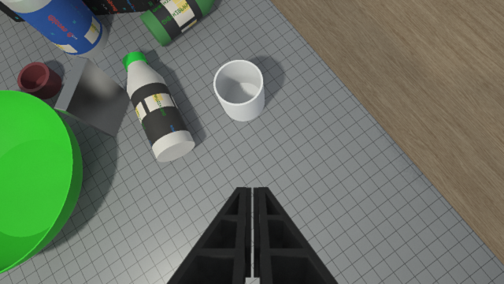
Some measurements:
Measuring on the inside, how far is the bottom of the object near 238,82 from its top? About 2.1 inches.
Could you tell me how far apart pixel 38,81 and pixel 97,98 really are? About 6.2 inches.
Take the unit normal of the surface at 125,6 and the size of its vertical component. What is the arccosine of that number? About 90 degrees.
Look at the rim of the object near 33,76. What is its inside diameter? About 1.4 inches.
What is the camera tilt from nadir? About 16 degrees.
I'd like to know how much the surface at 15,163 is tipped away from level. About 0 degrees.
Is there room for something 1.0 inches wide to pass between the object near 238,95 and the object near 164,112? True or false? True.
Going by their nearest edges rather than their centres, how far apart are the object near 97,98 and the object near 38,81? About 3.6 inches.
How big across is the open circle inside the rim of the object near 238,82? About 2.1 inches.
